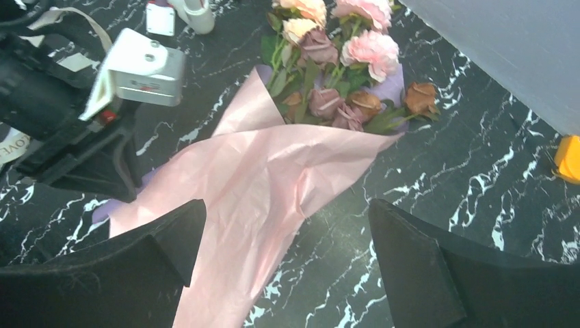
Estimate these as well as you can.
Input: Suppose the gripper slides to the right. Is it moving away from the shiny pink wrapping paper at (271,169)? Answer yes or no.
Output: Yes.
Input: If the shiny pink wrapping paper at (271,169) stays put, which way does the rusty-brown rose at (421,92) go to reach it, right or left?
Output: Left.
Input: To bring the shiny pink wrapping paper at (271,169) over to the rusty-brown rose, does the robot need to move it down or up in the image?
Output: Up.
